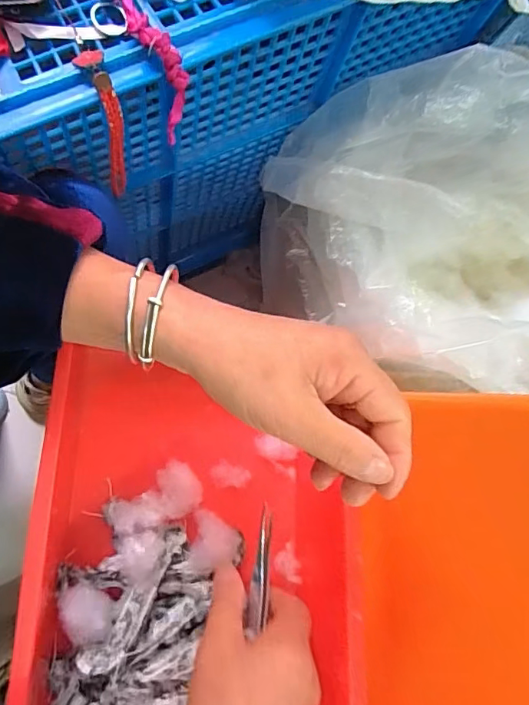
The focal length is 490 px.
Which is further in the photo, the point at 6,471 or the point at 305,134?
the point at 6,471

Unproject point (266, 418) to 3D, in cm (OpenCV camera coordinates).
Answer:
(-0.4, 3.0, 25.3)

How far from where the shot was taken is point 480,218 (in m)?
0.614

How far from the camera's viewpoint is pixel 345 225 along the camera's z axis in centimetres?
52.1

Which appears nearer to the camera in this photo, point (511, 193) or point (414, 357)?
point (414, 357)

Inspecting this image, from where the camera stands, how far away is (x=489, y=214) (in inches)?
23.99

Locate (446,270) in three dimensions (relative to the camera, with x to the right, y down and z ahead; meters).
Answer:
(0.215, -0.112, 0.669)

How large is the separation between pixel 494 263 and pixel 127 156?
494 millimetres

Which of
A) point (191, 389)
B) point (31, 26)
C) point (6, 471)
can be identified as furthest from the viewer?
point (6, 471)

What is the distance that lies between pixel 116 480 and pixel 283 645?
0.638 feet

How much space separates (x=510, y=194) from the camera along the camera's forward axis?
0.584 meters

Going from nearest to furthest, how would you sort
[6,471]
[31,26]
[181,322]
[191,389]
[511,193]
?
[181,322] → [31,26] → [191,389] → [511,193] → [6,471]

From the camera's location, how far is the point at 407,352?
0.505m

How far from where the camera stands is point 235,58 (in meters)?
0.382

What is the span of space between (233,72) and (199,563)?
0.426 meters

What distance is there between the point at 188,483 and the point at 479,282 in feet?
1.575

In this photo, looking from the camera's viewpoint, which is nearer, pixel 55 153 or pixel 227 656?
pixel 227 656

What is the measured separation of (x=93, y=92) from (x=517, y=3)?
0.347m

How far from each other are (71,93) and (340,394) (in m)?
0.275

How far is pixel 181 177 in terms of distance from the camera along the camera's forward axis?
508 millimetres

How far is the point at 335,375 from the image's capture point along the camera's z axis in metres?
0.258

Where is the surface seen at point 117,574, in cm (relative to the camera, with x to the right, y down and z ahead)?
(-12.8, 18.0, 41.2)

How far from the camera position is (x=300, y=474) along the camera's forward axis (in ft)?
1.625
